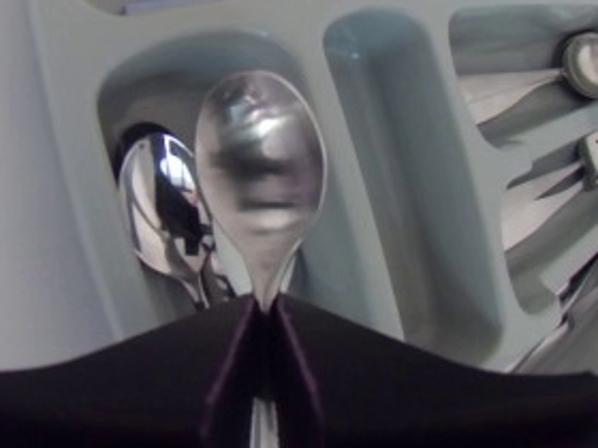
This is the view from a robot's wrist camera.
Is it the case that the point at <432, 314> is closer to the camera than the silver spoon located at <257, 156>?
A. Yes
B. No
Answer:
B.
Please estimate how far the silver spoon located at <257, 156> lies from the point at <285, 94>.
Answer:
1.4 centimetres
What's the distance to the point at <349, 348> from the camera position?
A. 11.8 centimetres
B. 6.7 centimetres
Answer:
B.
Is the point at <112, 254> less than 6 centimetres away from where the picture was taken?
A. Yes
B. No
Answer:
B.
